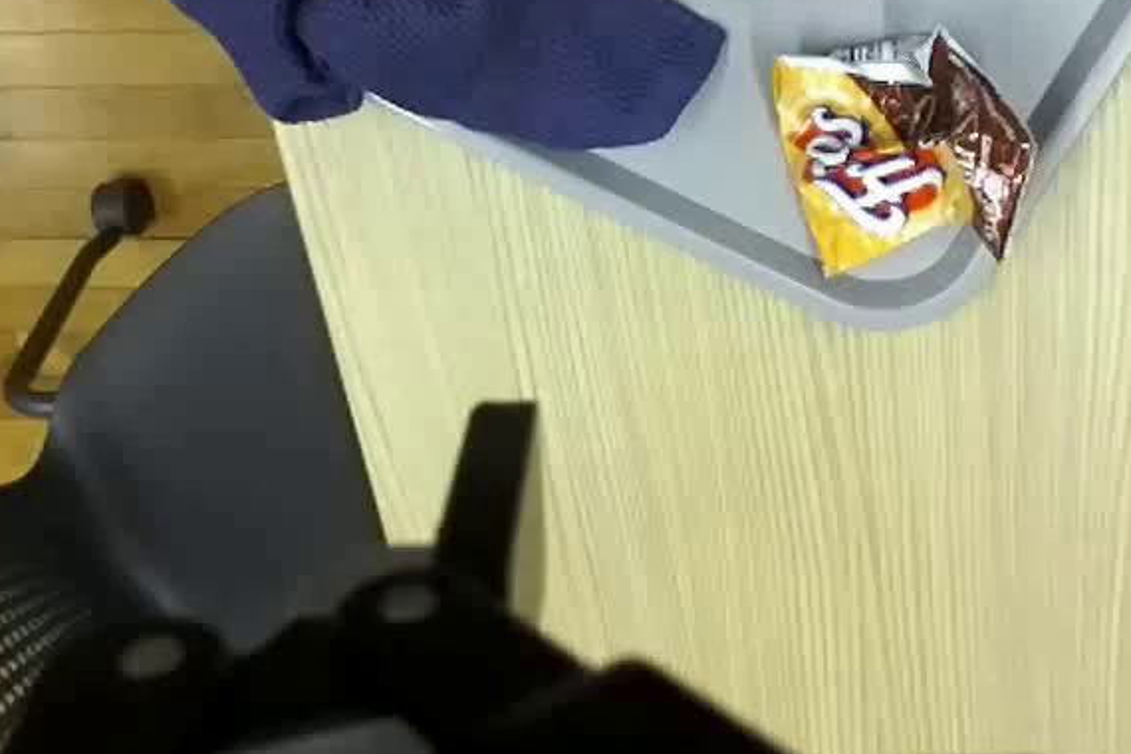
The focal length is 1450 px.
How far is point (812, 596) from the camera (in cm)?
80.7
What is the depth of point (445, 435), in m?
0.79
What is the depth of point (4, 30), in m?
1.52
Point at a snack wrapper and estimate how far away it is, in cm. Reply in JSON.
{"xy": [907, 143], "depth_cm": 64.8}
